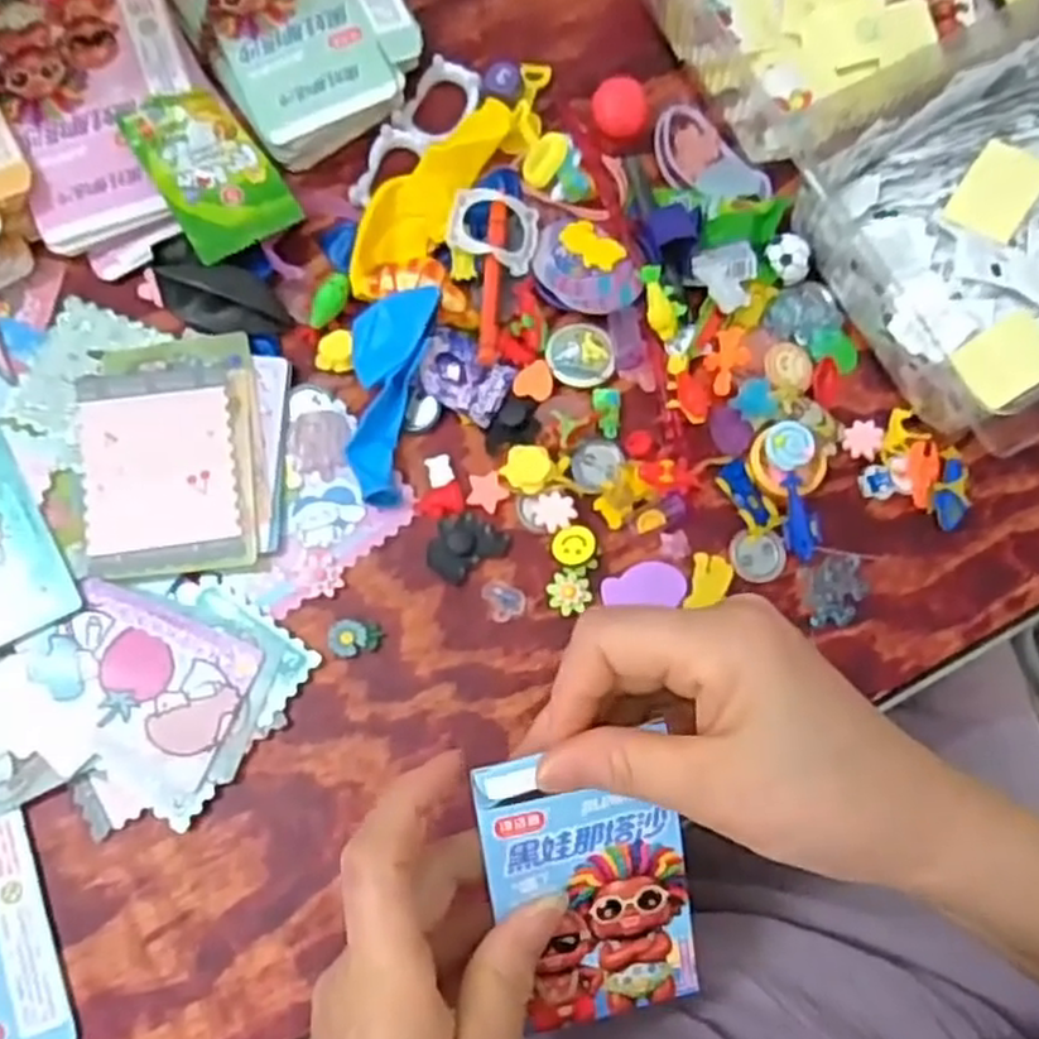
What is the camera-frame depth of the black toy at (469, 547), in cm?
39.6
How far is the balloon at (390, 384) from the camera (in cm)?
39.4
